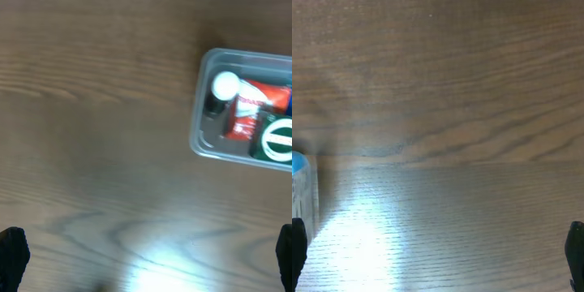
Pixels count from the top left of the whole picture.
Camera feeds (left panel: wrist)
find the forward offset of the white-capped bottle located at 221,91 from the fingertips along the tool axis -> Close to 9.2 inches.
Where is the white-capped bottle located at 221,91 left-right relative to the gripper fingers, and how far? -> 3.5 inches right or so.
